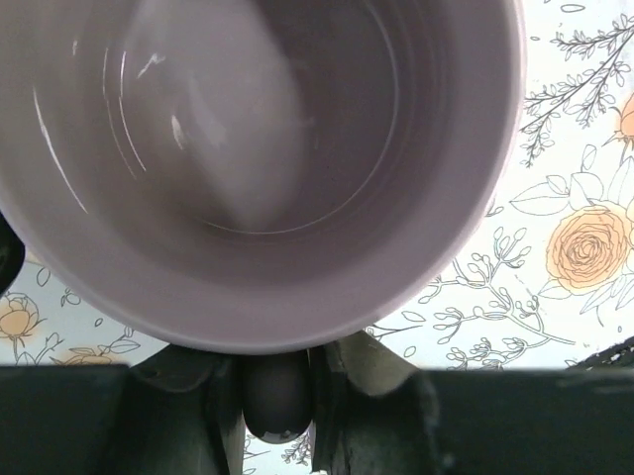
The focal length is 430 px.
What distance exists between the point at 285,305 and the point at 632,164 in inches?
6.71

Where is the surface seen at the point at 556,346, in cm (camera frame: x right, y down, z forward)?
(11.1, 5.1, 20.3)

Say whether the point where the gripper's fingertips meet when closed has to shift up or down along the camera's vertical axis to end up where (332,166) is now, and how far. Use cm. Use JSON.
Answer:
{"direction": "up", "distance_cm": 4.1}

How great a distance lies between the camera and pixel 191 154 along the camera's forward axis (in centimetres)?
12.2

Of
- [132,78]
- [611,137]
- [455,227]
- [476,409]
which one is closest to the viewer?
[476,409]

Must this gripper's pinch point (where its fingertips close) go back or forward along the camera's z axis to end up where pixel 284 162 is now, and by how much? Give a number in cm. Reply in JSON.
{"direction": "back", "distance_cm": 2.1}

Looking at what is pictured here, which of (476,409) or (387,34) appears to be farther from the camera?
(387,34)

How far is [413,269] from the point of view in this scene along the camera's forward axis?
0.09 meters

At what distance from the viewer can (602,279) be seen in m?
0.20

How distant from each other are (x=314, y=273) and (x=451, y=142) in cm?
4.0

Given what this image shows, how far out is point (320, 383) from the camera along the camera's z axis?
8.8cm

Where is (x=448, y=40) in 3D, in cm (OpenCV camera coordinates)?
(2.8, -4.2, 9.3)

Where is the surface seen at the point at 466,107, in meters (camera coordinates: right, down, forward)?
(0.030, -0.027, 0.089)

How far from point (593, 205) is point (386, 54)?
12.4cm

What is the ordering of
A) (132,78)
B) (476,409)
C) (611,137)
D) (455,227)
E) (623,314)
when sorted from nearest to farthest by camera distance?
1. (476,409)
2. (455,227)
3. (132,78)
4. (611,137)
5. (623,314)

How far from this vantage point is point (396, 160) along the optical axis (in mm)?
116

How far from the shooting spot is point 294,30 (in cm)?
12.2

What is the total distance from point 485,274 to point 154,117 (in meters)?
0.15

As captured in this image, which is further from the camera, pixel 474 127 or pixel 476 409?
pixel 474 127

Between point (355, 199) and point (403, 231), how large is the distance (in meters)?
0.04

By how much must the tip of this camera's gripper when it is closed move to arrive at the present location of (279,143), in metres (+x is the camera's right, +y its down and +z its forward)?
(0.000, -0.048, -0.021)

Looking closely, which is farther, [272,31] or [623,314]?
[623,314]

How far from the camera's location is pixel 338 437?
71mm

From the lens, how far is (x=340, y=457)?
0.07m

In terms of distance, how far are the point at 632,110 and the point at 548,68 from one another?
0.136 ft

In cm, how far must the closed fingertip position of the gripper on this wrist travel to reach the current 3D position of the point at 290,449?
9.2

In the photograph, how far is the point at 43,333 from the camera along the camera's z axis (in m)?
0.16
